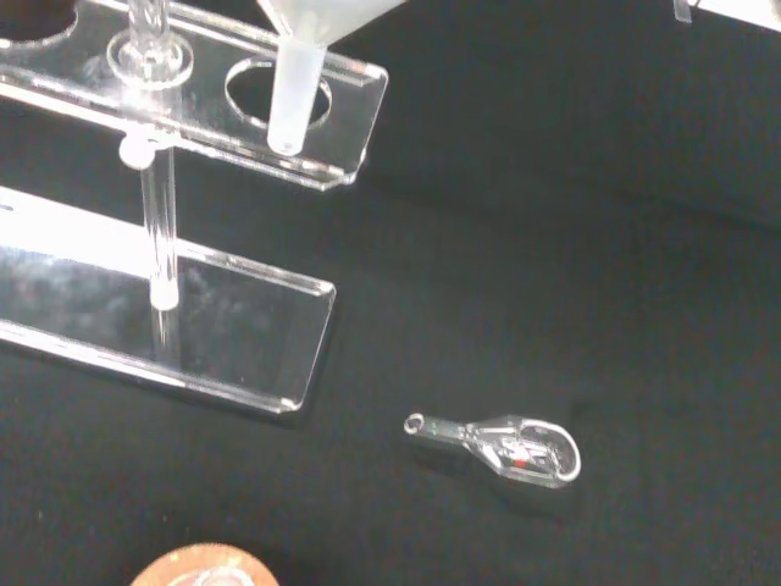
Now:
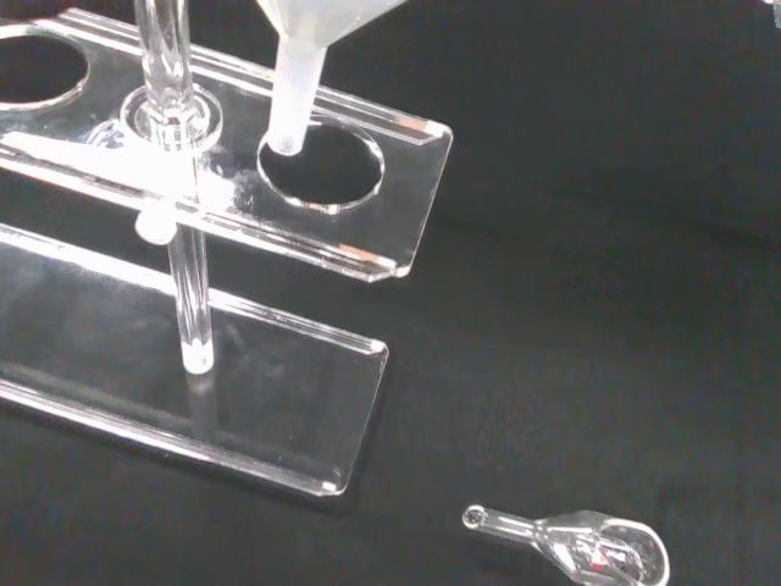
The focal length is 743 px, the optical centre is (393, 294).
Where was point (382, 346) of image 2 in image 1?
[330, 286]
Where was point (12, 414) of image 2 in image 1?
out of view
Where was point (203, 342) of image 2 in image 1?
[169, 278]
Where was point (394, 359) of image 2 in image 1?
[341, 299]
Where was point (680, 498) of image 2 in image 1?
[590, 410]
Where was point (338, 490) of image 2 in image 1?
[295, 405]
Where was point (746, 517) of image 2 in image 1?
[646, 425]
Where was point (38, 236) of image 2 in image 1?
[14, 191]
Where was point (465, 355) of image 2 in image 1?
[404, 296]
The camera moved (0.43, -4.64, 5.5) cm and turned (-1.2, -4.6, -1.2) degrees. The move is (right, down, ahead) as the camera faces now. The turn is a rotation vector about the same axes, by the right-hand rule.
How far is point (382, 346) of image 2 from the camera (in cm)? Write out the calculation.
In image 1: (330, 286)
Lens distortion: small
With the camera's turn undone = (330, 286) rotated by (1.2, 4.6, 1.2) degrees = (390, 270)
Shift in y = 270 - 346 = -76 px
Pixels from centre = 270 - 294 = -24 px
Depth = (focal length * move down - pixels from centre * move ahead) / shift = (743 * (-4.64) - (-24) * 5.5) / (-76) = (-3447.52 - (-132)) / (-76) = -3315.52 / (-76) = 43.6 cm
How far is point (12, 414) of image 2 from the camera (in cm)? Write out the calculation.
In image 1: out of view, so can't triangulate
Depth ~ 38.9 cm
